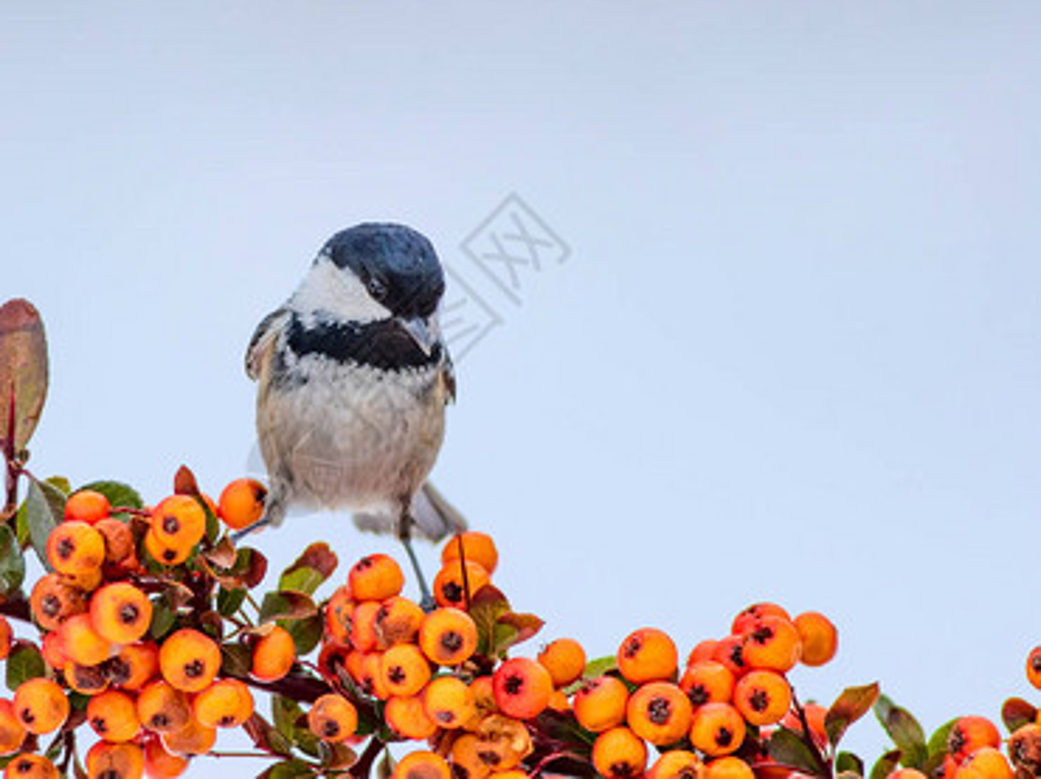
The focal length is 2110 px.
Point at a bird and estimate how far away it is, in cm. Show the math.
Pixel: (358, 386)
Opposite edges: (361, 223), (423, 594)
Apparent span = √((423 − 361)² + (594 − 223)²) = 376 px
Actual span ≈ 7.5 cm
Distance from the camera = focal length × actual span / apparent span = 2110 × 7.5 / 376 = 42.1 cm
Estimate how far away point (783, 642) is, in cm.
32.2
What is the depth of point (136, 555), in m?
0.327
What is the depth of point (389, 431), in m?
0.420
